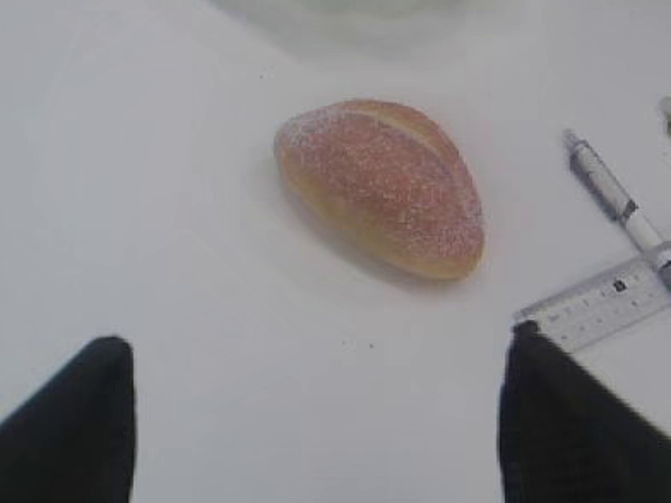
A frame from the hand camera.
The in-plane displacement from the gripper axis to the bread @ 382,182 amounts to 1.2 inches to the right and 2.5 inches down.
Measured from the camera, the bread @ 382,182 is 14.6 inches away.
